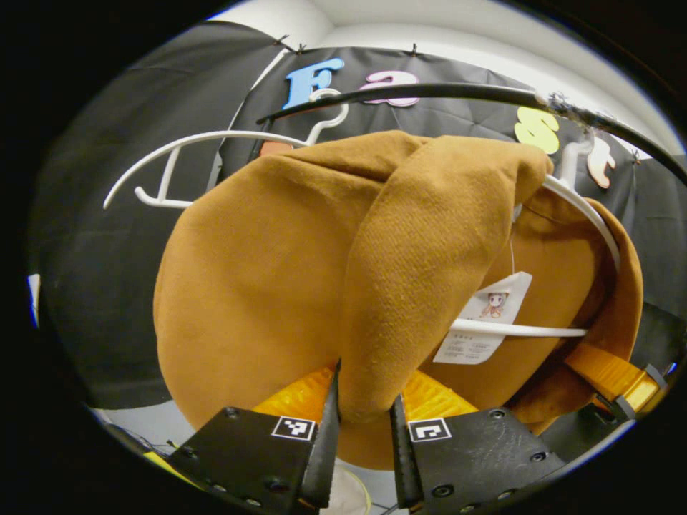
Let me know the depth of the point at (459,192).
~0.058 meters.
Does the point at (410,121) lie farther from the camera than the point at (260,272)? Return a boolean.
True
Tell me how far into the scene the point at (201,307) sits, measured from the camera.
~0.100 meters.
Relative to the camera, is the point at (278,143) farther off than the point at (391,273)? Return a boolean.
True
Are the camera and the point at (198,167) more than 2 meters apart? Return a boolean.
False
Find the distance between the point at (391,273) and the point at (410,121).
~0.705 meters.
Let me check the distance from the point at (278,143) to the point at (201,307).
~0.750 meters.
